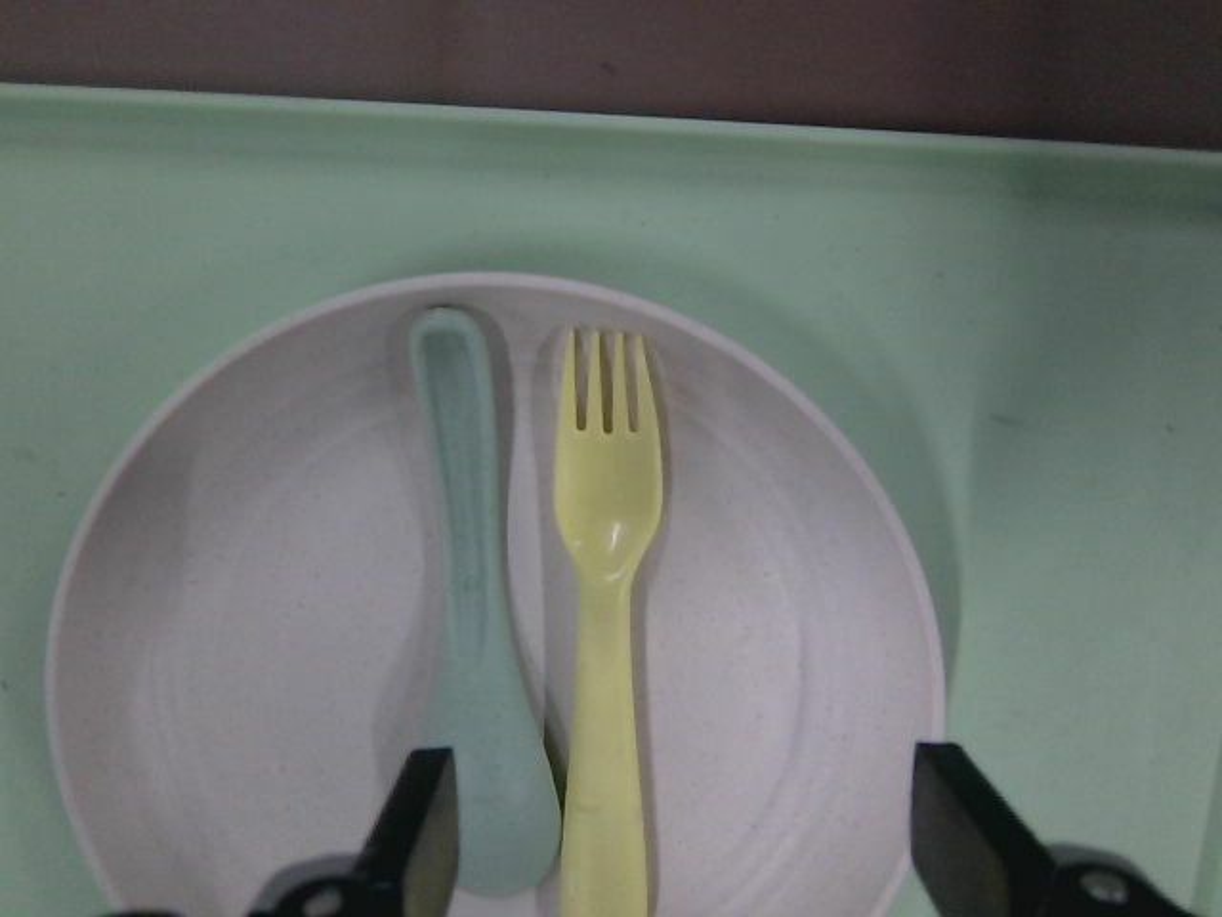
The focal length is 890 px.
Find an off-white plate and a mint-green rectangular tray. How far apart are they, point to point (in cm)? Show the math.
Off-white plate: at (249, 602), depth: about 21.6 cm
Mint-green rectangular tray: at (995, 306), depth: about 21.2 cm
Gap in the image plane: about 19.3 cm
Depth gap = 21.6 - 21.2 = 0.4 cm
Straight-line distance = sqrt(gap in the image plane^2 + depth gap^2) = sqrt(19.3^2 + 0.4^2) = 19.3 cm
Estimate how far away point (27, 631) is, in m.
0.22
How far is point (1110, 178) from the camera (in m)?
0.21
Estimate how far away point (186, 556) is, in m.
0.21
